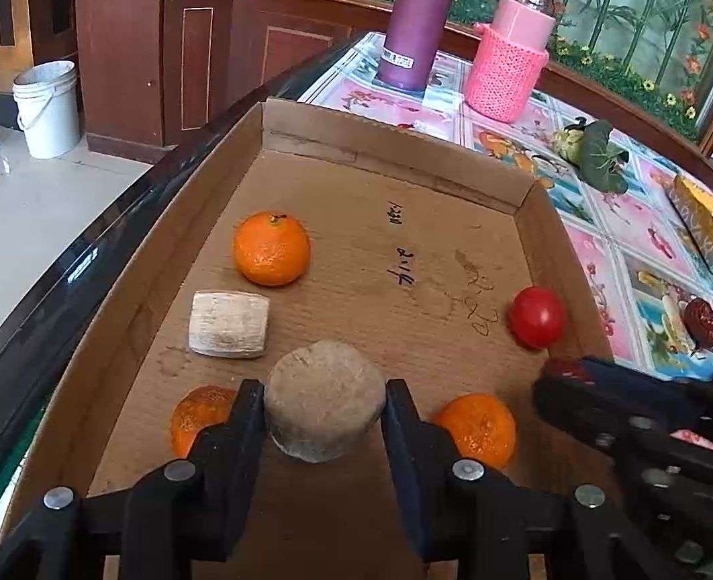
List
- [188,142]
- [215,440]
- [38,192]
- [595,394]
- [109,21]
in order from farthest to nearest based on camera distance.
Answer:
[38,192]
[109,21]
[188,142]
[595,394]
[215,440]

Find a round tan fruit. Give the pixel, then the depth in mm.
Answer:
(325,398), 108 mm

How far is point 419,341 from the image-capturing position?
0.190 meters

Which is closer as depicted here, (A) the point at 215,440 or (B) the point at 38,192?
(A) the point at 215,440

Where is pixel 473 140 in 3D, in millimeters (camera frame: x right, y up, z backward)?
(118, 147, -380)

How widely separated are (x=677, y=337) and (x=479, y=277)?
19.5 centimetres

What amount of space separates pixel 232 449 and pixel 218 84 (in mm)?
1537

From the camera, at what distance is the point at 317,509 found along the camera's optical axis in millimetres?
129

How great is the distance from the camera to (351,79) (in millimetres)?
414

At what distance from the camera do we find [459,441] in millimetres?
135

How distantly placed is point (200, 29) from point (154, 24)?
16.5cm

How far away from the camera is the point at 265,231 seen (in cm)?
17.6

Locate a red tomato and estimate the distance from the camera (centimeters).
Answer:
(537,317), 19.3 centimeters

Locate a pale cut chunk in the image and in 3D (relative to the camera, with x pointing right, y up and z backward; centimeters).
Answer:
(229, 324), at (-4.6, -1.3, -14.5)

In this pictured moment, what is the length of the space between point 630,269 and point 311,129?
0.929 ft

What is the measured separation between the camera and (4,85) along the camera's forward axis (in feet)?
4.190

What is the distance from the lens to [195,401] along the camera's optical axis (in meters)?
0.122

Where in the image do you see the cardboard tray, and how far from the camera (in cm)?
[393, 166], 27.9 cm

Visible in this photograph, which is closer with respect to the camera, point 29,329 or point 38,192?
point 29,329

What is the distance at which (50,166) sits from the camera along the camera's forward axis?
4.311ft

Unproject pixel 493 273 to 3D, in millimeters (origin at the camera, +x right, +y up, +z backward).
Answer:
(82, 9, -239)
